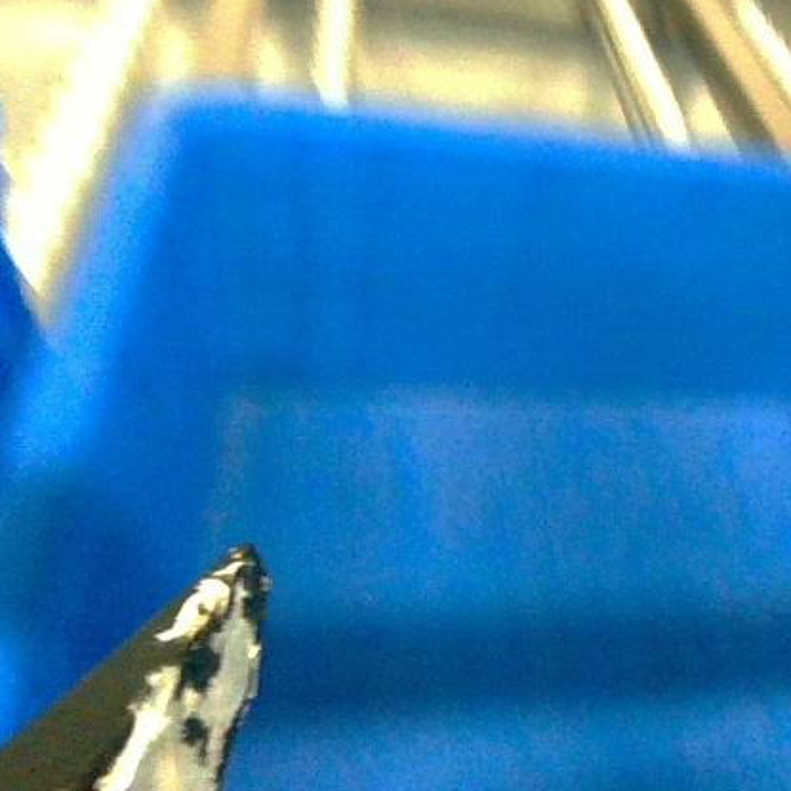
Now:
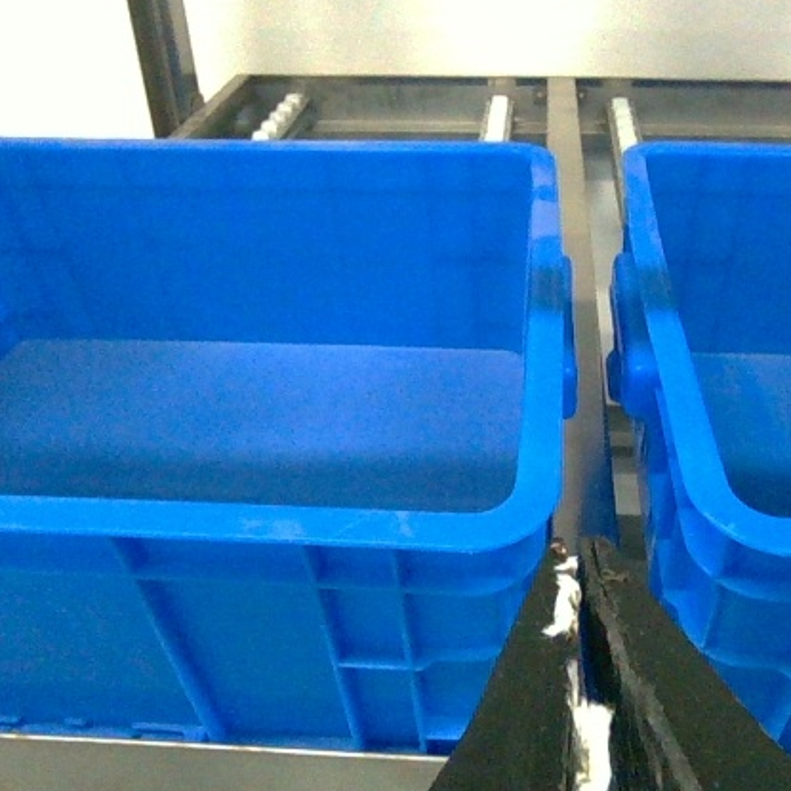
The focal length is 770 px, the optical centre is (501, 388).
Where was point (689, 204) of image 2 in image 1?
[277, 192]
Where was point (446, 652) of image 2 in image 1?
out of view
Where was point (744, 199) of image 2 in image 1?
[371, 191]
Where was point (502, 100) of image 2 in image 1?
out of view
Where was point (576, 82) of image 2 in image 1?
out of view
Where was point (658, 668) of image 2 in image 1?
on the gripper
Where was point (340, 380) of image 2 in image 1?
out of view
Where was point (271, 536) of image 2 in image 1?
out of view
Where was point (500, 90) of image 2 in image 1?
out of view
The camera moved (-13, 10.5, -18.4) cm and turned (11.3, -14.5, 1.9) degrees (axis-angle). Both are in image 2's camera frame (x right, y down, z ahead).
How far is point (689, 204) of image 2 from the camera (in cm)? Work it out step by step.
Match in image 1: (277, 192)
Lens distortion: small
Without the rotation = (277, 192) rotated by (-11.3, 14.5, -1.9) degrees = (478, 357)
Parallax in x = 478 - 689 = -211 px
Pixels from centre = 478 - 501 = -23 px
Depth = (focal length * move right - pixels from centre * move ahead) / parallax = (770 * (-13) - (-23) * (-18.4)) / (-211) = (-10010 - 423.2) / (-211) = -10433.2 / (-211) = 49.4 cm
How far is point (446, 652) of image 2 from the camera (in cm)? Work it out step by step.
Match in image 1: out of view, so can't triangulate
Depth by eye ≈ 28.5 cm
